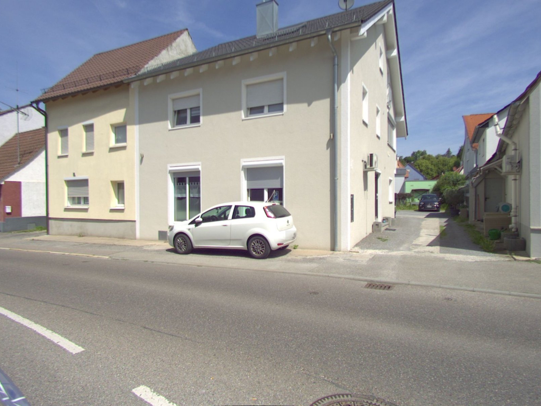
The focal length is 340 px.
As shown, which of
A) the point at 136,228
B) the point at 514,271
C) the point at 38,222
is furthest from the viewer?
the point at 38,222

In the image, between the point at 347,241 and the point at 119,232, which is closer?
the point at 347,241

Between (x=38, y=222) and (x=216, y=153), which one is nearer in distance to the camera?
(x=216, y=153)

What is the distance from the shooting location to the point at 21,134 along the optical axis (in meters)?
23.8

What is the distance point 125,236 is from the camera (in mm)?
13721

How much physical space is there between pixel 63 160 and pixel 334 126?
1288cm

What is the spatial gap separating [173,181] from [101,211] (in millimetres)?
4136

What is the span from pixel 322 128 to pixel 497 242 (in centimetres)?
562

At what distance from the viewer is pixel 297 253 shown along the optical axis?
364 inches

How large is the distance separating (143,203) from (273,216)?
22.1 feet

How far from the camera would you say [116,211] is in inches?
547

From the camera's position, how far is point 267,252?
8.73m

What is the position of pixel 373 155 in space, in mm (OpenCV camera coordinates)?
(3373, -1511, 11209)

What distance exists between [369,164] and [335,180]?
9.33 ft

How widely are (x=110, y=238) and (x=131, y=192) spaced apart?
228 centimetres

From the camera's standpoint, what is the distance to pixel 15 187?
61.2 ft

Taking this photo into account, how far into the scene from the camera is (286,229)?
29.9ft

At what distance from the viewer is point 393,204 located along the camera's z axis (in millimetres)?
19198

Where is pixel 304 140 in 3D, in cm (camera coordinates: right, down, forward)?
(103, -183, 1018)

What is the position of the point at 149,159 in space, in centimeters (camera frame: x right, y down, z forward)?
(-475, -164, 1305)

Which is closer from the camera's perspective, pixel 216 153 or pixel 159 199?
pixel 216 153

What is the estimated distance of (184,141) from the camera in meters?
12.2

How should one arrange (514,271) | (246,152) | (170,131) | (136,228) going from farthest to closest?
(136,228) > (170,131) > (246,152) > (514,271)
